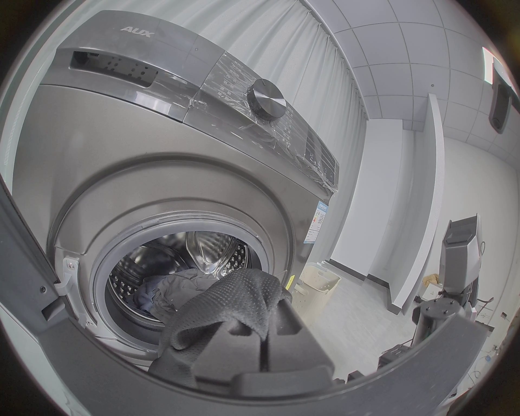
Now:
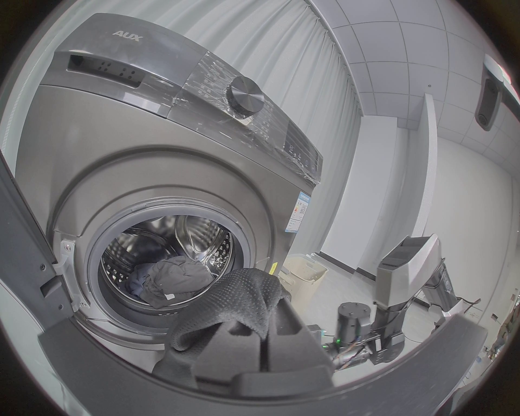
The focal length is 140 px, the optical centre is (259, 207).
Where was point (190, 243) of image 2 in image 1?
[200, 254]
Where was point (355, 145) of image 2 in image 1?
[362, 149]
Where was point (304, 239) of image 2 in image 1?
[316, 247]
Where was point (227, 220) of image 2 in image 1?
[246, 234]
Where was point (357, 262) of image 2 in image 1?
[367, 268]
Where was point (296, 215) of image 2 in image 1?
[314, 226]
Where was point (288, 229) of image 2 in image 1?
[306, 240]
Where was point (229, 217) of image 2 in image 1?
[249, 231]
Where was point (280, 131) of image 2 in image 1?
[300, 138]
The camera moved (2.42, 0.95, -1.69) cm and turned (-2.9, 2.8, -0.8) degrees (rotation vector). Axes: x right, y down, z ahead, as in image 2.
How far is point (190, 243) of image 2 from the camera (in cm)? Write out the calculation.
Match in image 1: (200, 254)
Lens distortion: too large to triangulate
Estimated depth ≈ 50.8 cm
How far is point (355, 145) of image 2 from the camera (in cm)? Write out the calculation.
Match in image 1: (362, 149)
Lens distortion: too large to triangulate
Estimated depth ≈ 202.3 cm
